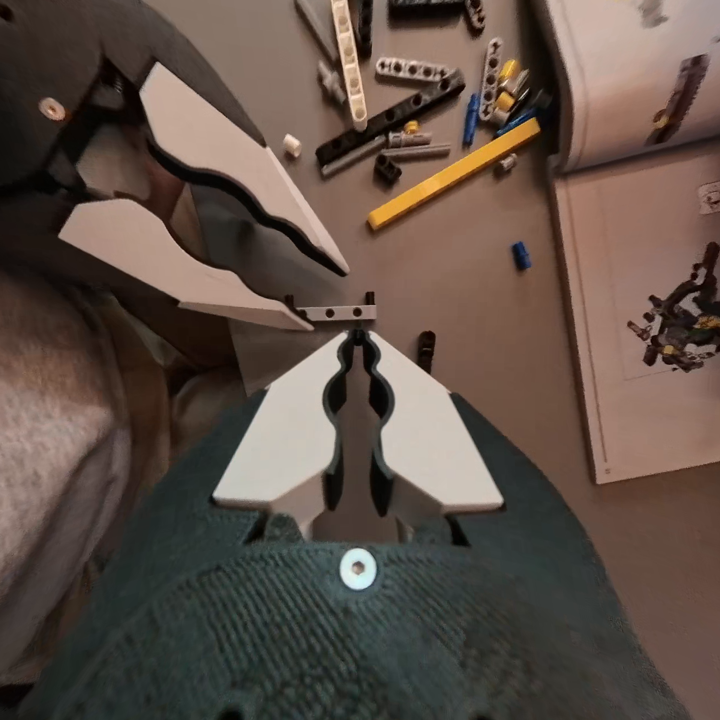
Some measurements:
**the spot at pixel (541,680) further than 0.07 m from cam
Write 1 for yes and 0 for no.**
0

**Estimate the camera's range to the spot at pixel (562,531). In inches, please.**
2.3 in

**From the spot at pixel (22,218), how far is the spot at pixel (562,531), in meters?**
0.174 m

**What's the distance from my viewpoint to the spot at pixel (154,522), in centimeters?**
6.0 cm

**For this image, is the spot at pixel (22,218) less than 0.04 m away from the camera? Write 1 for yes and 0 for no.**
0

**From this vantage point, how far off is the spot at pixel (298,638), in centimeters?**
4.3 cm

